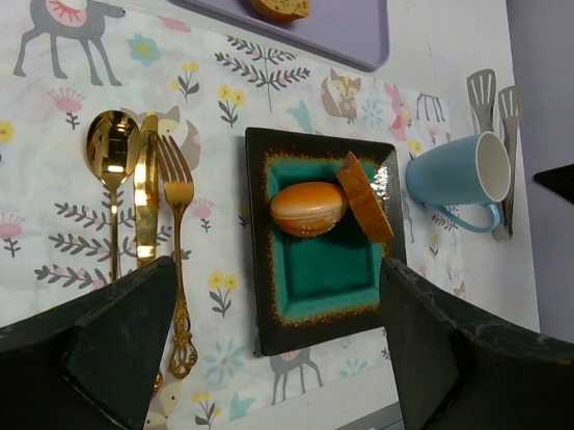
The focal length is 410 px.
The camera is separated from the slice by 36.7 centimetres.
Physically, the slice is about 9.4 centimetres in length.
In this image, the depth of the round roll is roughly 35.8 centimetres.
